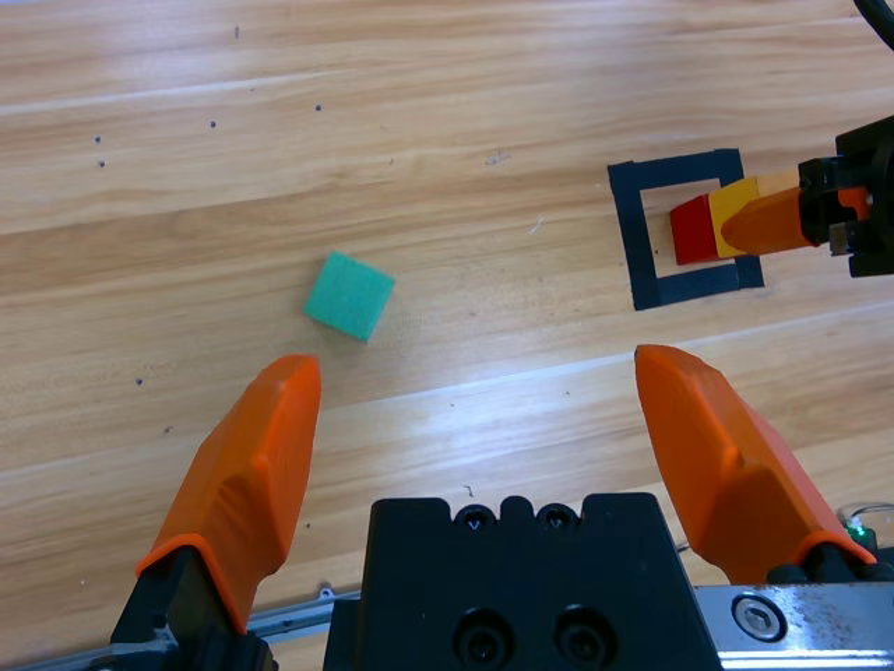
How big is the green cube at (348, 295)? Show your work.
Real span ≈ 4.0 cm
Edges: (318, 281), (382, 311)
Apparent span = √((382 - 318)² + (311 - 281)²) = 71 px
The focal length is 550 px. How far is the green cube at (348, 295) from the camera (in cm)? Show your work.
Distance = focal length × real span / apparent span = 550 × 4.0 / 71 = 31.0 cm
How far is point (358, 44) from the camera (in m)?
0.362
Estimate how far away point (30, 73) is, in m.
0.335
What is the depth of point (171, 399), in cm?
33.6
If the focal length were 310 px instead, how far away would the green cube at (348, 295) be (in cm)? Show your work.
Distance = focal length × real span / apparent span = 310 × 4.0 / 71 = 17.5 cm
